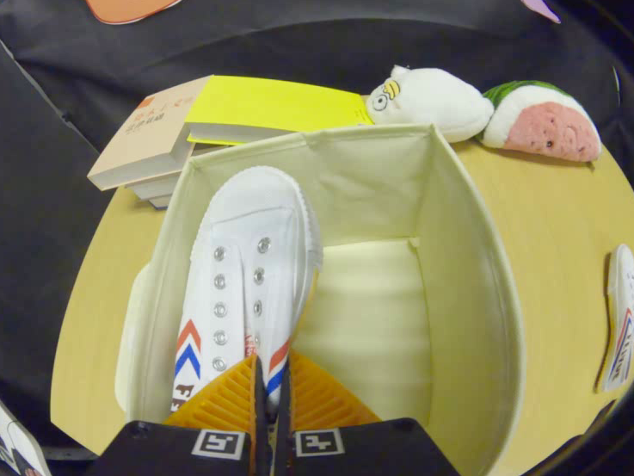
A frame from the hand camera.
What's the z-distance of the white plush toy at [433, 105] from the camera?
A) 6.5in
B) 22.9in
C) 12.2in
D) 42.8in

C

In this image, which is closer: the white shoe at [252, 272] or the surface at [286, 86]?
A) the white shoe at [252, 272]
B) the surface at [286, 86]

A

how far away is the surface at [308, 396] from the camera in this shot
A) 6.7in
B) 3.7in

B

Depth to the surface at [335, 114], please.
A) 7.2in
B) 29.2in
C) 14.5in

C

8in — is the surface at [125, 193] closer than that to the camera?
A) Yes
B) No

B

